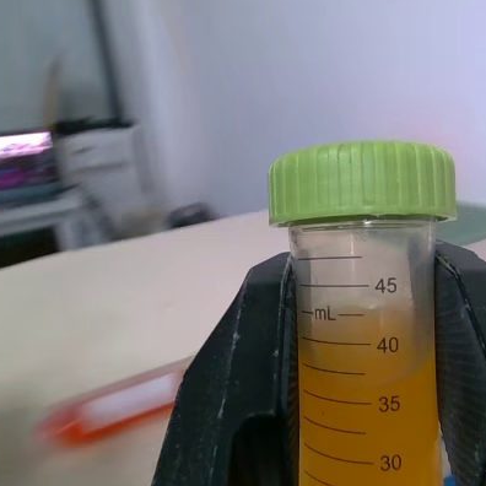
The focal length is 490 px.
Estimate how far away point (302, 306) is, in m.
0.088
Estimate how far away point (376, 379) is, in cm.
8.2
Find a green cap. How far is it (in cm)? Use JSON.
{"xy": [362, 183], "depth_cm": 7.9}
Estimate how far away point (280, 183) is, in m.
0.087
